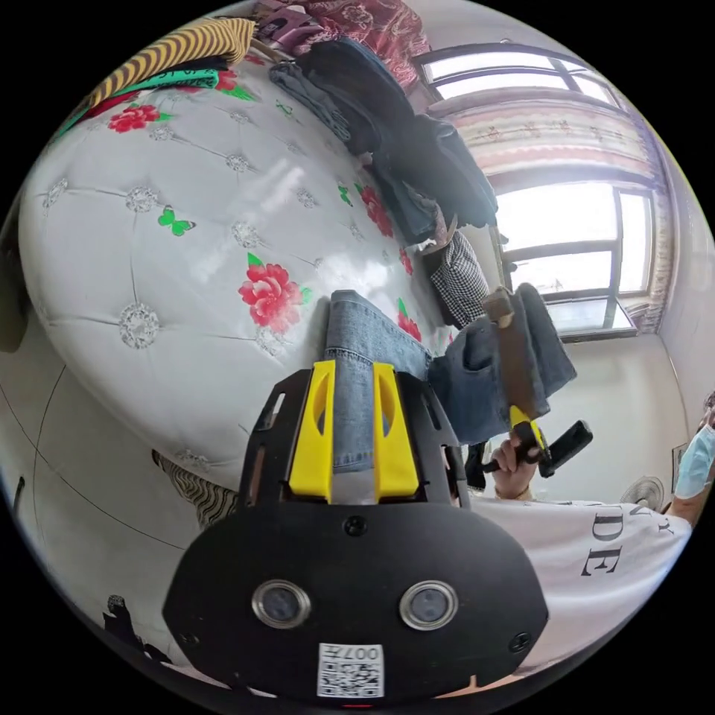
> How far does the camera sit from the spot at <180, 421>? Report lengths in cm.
About 12.7 centimetres
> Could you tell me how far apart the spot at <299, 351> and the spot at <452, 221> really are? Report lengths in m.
About 0.600 metres
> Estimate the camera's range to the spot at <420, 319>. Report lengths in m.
About 0.579 metres
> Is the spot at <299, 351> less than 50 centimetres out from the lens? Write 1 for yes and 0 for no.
1
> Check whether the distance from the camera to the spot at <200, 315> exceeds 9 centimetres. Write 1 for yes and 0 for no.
1
